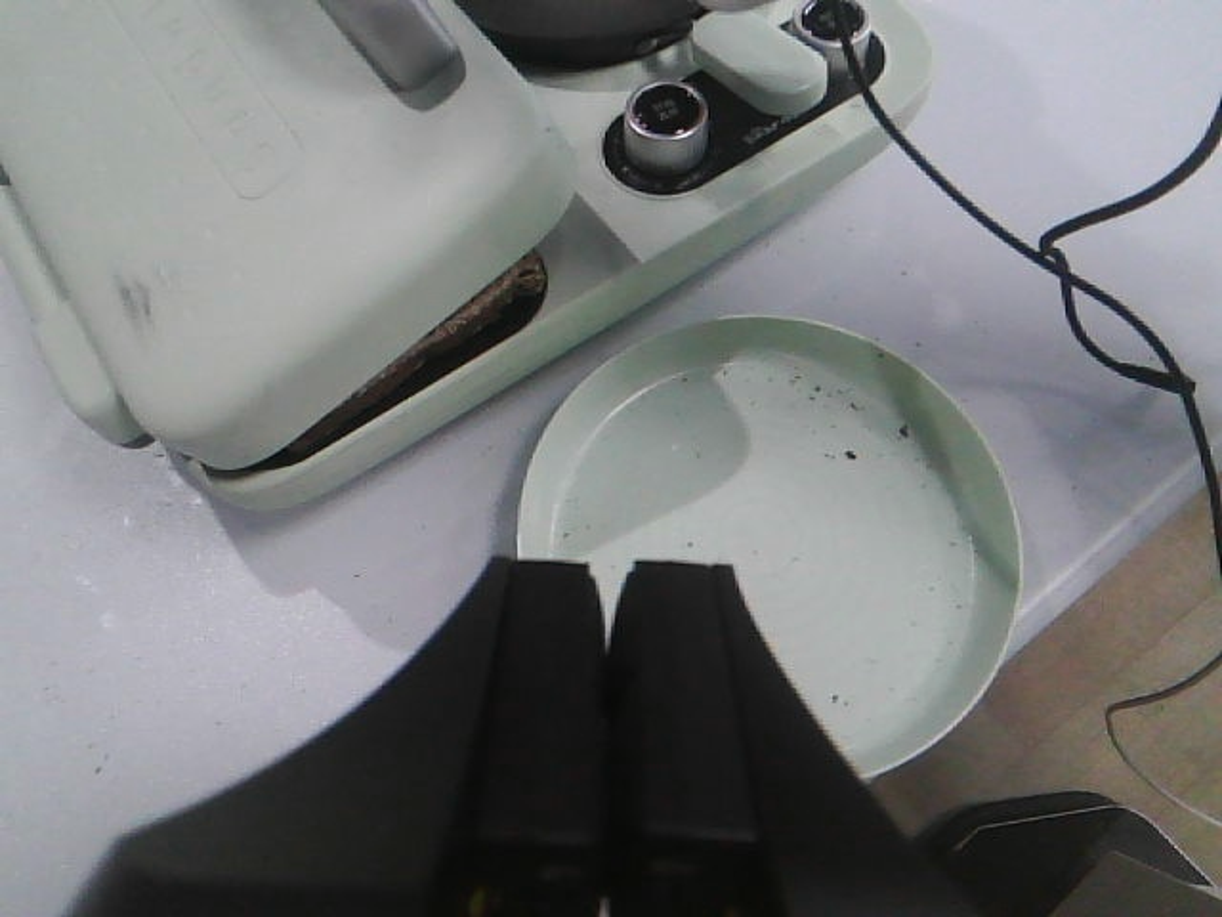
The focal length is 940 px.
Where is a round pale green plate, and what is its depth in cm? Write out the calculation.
Position in the image: (965, 574)
Edge pixels: (589, 378), (1006, 647)
Span in the image = √((1006 − 589)² + (647 − 378)²) = 496 px
Actual span ≈ 18.3 cm
Distance = focal length × actual span ÷ span in the image = 940 × 18.3 ÷ 496 = 34.7 cm
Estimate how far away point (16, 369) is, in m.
0.420
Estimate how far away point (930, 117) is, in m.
0.463
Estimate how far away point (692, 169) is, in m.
0.377
